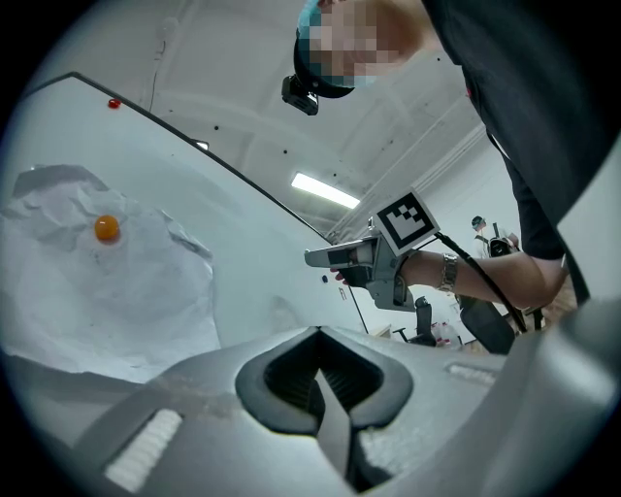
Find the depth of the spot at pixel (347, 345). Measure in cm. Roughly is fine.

8 centimetres

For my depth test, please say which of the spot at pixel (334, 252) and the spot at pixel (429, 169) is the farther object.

the spot at pixel (429, 169)

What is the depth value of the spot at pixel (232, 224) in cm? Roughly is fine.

27 centimetres

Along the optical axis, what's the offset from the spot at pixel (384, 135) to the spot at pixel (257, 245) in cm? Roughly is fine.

-190 centimetres

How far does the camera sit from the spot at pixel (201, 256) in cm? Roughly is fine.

17 centimetres

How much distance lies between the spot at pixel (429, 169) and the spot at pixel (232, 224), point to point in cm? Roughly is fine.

354 centimetres

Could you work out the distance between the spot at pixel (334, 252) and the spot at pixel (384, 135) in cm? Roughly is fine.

328 centimetres

